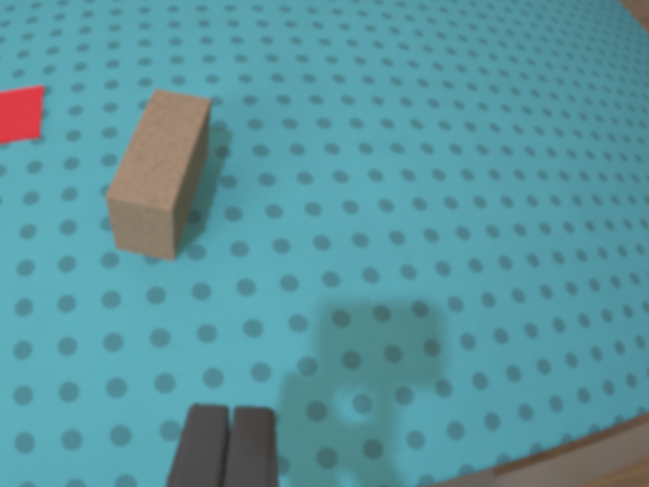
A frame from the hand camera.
What's the depth to the box at (160,174) (millimeters)? A rough figure will do. Number only. 256
The spot at pixel (103,97): left or right of the hand? left
How much does the wrist need to advance for the fingertips to be even with the tile at (6,118) (millimeters)? A rough figure will do. Number only. 239
move needed by the fingertips to reach the spot at pixel (550,129), gripper frame
(in millimeters) A rough figure will do. Number only. Use signs: + is right and down and forward. 246, -15, 335
Determine if the tile at (6,118) is positioned left of the end effector. Write 1 for yes and 0 for no. 1
